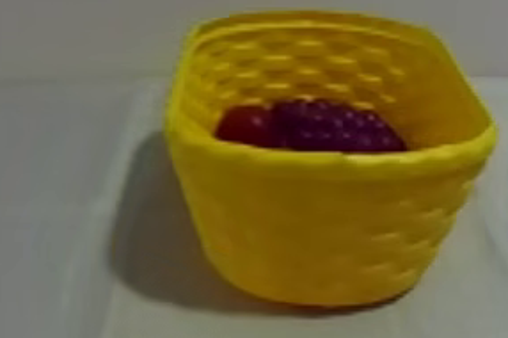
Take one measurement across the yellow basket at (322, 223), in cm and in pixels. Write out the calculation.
Real size ≈ 17.5 cm
Edge pixels: (173, 159), (485, 159)
Apparent size = 485 - 173 = 312 px
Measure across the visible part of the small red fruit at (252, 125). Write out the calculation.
Real size ≈ 4.3 cm
Edge pixels: (221, 120), (275, 129)
Apparent size = √((275 - 221)² + (129 - 120)²) = 55 px
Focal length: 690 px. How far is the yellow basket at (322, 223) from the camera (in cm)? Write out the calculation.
Depth = focal length · real size / apparent size = 690 · 17.5 / 312 = 38.7 cm
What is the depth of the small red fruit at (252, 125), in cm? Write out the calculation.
Depth = focal length · real size / apparent size = 690 · 4.3 / 55 = 53.9 cm
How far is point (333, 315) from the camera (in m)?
0.422
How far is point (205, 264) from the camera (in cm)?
46.2
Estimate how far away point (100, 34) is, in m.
0.679
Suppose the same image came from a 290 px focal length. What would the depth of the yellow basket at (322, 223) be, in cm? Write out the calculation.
Depth = focal length · real size / apparent size = 290 · 17.5 / 312 = 16.3 cm
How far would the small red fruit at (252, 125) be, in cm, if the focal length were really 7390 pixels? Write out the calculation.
Depth = focal length · real size / apparent size = 7390 · 4.3 / 55 = 577.8 cm
